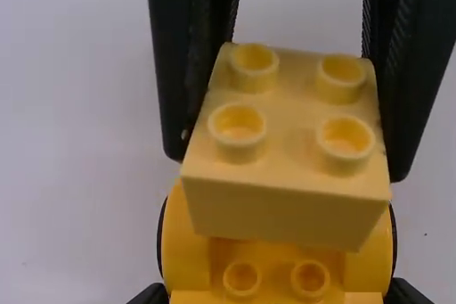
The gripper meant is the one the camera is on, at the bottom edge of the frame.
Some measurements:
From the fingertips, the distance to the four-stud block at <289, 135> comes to 0.055 m.
